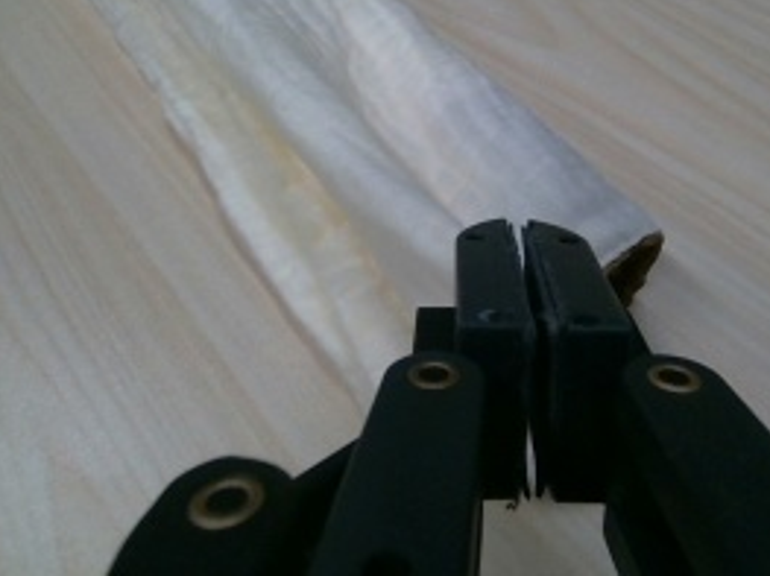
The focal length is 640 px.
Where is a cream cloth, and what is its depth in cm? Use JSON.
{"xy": [364, 147], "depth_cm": 14.9}
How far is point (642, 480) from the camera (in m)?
0.07
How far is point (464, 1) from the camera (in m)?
0.21
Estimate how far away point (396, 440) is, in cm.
6.0
